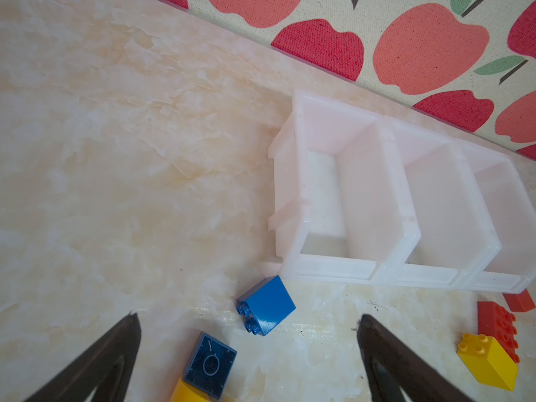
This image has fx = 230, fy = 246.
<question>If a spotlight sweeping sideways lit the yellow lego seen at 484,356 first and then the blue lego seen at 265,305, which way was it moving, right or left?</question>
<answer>Left.</answer>
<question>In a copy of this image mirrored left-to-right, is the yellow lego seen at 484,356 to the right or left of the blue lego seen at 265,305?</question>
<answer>Left.</answer>
